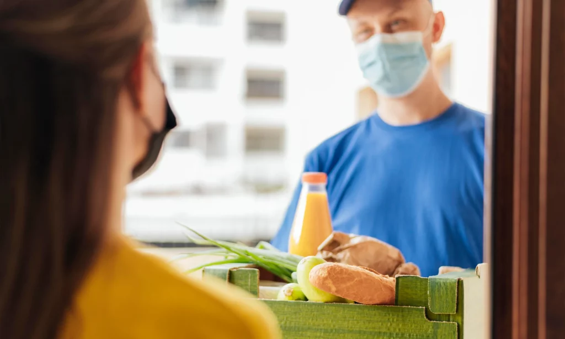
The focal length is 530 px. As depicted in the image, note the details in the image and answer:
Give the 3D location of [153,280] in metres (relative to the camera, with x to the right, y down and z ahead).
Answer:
(-0.09, 0.08, 0.38)

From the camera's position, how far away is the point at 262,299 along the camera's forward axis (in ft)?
2.42

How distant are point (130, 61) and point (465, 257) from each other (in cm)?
71

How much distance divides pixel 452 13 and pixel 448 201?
0.40 m

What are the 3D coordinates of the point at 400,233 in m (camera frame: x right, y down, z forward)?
(0.22, 0.12, 0.97)

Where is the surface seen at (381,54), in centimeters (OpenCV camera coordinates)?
(18, -21, 98)

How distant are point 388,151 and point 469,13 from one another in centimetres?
36

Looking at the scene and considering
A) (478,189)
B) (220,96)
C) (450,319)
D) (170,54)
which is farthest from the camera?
(220,96)

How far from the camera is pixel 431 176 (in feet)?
3.13

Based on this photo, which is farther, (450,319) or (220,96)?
(220,96)

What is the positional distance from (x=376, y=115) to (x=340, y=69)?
0.53m

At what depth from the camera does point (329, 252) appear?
2.68ft

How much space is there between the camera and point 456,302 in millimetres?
686

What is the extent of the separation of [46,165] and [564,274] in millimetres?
456

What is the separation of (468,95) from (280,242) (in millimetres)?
574

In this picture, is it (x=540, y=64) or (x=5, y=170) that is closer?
(x=5, y=170)

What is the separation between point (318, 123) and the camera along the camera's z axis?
2.31 metres

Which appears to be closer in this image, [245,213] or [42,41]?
[42,41]

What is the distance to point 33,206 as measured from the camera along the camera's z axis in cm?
38

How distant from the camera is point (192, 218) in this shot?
5.15m

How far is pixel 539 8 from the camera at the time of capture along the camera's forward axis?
0.49 metres

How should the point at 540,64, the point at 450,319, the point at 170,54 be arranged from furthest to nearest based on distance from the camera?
the point at 170,54 → the point at 450,319 → the point at 540,64

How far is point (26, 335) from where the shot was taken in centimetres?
38
